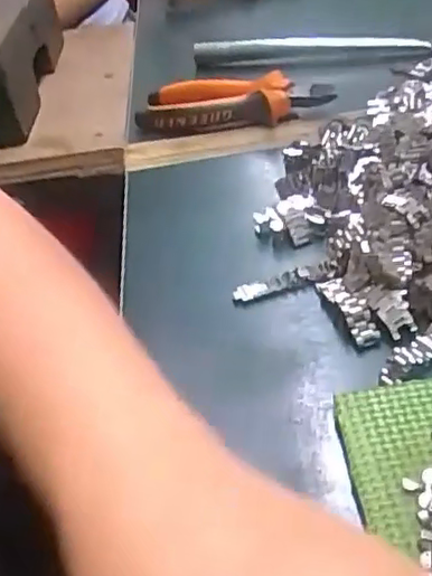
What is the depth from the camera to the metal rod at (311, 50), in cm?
61.2
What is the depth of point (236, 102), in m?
0.517
